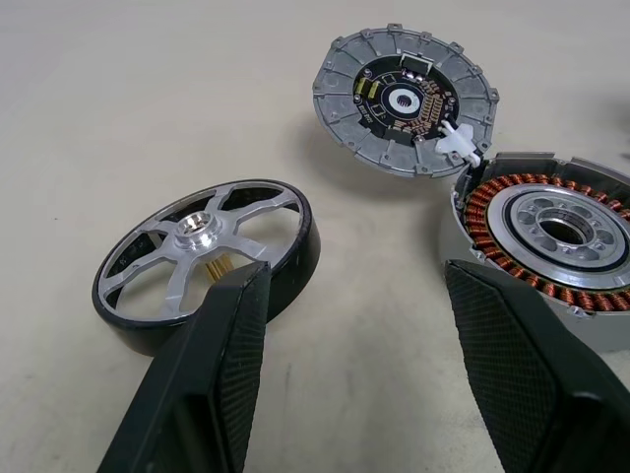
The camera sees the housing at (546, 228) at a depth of 6.3 inches.
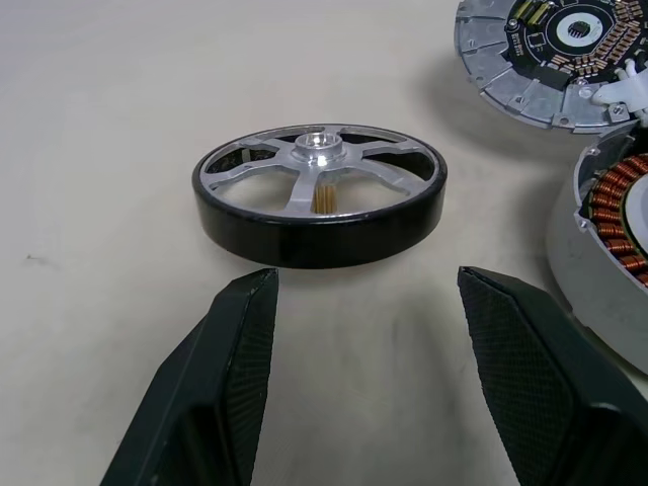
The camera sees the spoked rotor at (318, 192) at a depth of 4.8 inches.
